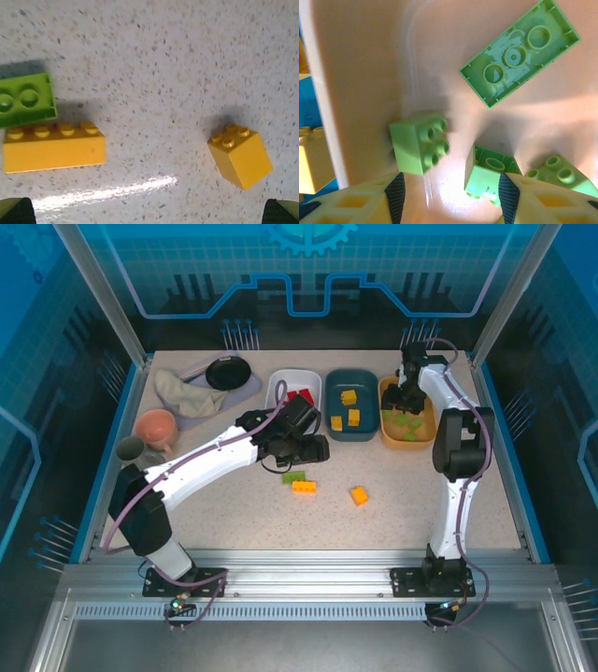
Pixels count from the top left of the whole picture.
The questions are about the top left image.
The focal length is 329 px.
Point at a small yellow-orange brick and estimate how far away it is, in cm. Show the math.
Pixel: (239, 156)
Opposite edges: (225, 125), (254, 183)
Size in pixels = sqrt((254 - 225)^2 + (183 - 125)^2) = 65 px
Real size: about 5.2 cm
Distance from the camera = focal length * real size / size in pixels = 329 * 5.2 / 65 = 26.3 cm
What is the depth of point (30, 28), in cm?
22.1
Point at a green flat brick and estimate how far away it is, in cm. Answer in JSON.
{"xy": [1, 102], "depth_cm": 21.1}
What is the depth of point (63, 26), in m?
0.23
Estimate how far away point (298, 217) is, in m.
0.08
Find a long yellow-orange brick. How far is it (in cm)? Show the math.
Pixel: (53, 147)
Opposite edges: (2, 150), (105, 141)
Size in pixels = sqrt((105 - 2)^2 + (150 - 141)^2) = 103 px
Real size: about 6.3 cm
Distance from the camera = focal length * real size / size in pixels = 329 * 6.3 / 103 = 20.1 cm
